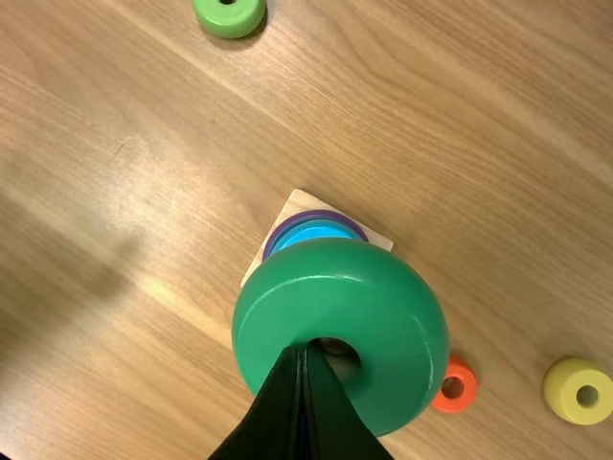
### What's the camera's distance to the spot at (194, 280)?
Options: 99.0 centimetres | 29.0 centimetres | 53.6 centimetres | 182.8 centimetres
29.0 centimetres

### Give me the range from the camera to the spot at (266, 408).
Options: 6.2 centimetres | 13.0 centimetres
6.2 centimetres

### Compute the norm of the vector from the spot at (496, 345) to the spot at (379, 195).
Options: 57.0 centimetres | 29.5 centimetres | 15.2 centimetres | 7.9 centimetres
15.2 centimetres

### distance from the spot at (104, 151) to the spot at (360, 221)?
Options: 20.5 centimetres | 12.2 centimetres | 34.6 centimetres | 58.3 centimetres
20.5 centimetres

### The spot at (379, 195) — depth?
Options: 56.6 centimetres | 110.9 centimetres | 28.9 centimetres | 14.8 centimetres
28.9 centimetres

### How far is it from the spot at (266, 408) over to the spot at (194, 280)?
Options: 13.7 centimetres | 24.1 centimetres
24.1 centimetres

### depth of the spot at (496, 345)
Options: 100.1 centimetres | 184.5 centimetres | 29.5 centimetres | 54.3 centimetres
29.5 centimetres

### Would you say the spot at (104, 151) sits under 22 centimetres away from the camera?
Options: Yes | No
No

